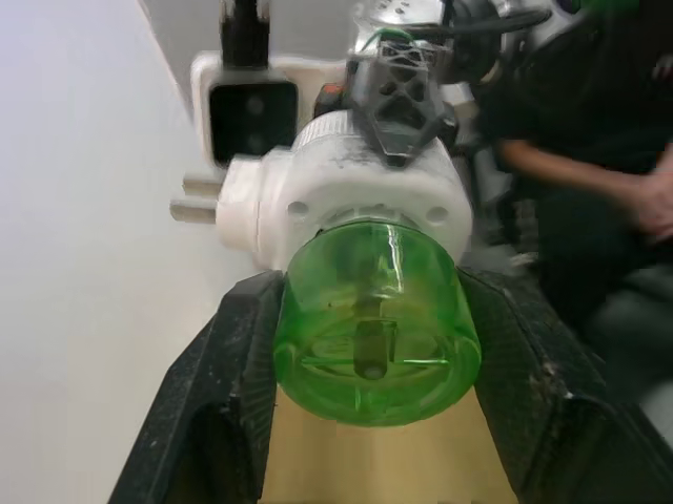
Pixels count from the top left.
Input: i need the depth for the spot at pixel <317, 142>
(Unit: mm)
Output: Depth: 114 mm.
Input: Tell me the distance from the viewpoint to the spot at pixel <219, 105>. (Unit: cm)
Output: 18.5 cm or so.
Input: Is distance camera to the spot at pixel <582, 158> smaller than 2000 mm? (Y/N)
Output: Y
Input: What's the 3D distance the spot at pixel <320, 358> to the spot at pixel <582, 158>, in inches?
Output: I'd say 43.4 in.
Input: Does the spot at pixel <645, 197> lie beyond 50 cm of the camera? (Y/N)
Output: Y
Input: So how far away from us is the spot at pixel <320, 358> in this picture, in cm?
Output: Approximately 8.1 cm.
